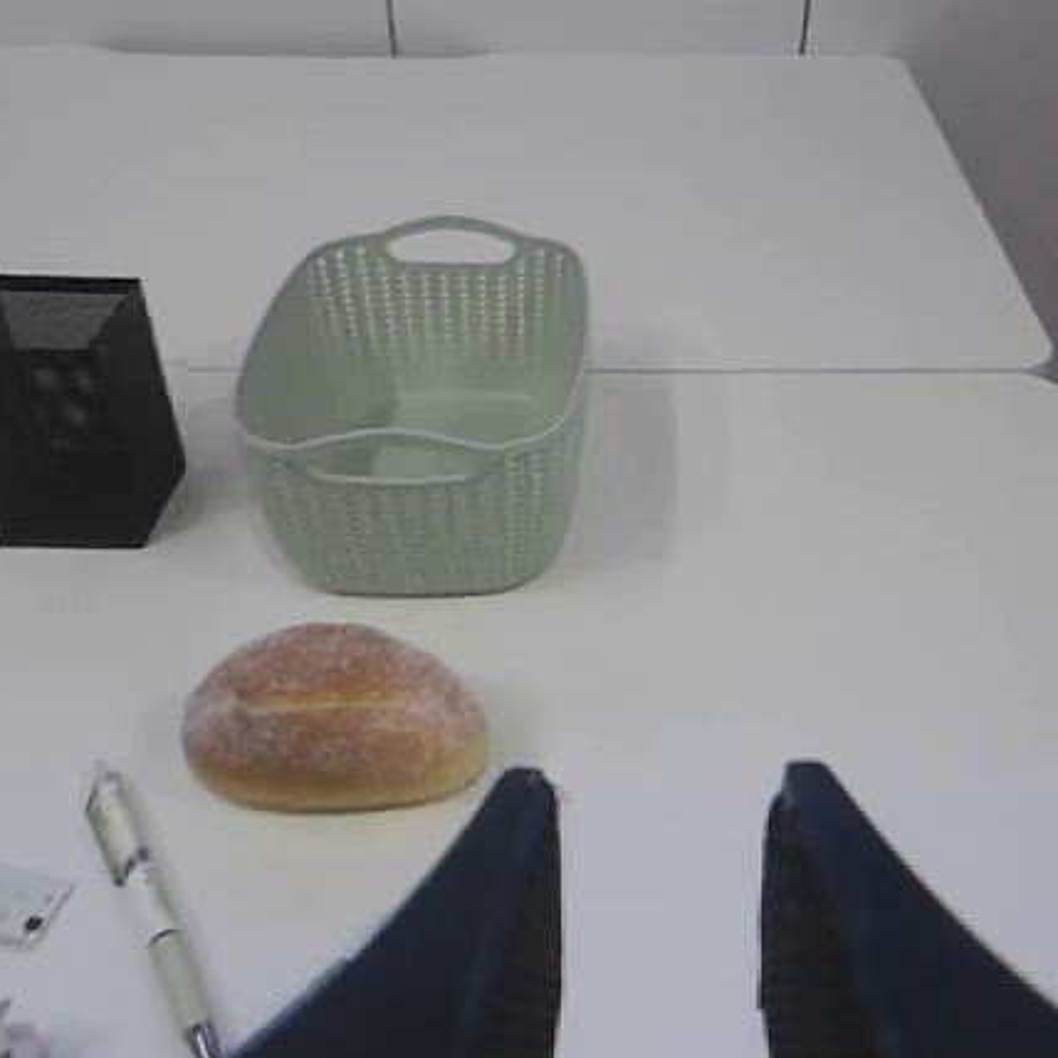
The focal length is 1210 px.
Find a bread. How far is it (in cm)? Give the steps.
Location: (325, 718)
Opposite edges: (183, 724), (481, 709)
Apparent size = √((481 - 183)² + (724 - 709)²) = 298 px
Physical size ≈ 11.0 cm
Distance = focal length · physical size / apparent size = 1210 · 11.0 / 298 = 44.7 cm
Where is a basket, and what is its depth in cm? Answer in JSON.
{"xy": [411, 394], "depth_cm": 70.2}
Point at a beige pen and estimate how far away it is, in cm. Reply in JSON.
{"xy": [110, 814], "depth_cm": 45.7}
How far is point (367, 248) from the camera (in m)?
0.660
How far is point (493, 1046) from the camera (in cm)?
7.9
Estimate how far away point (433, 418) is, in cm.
68.7
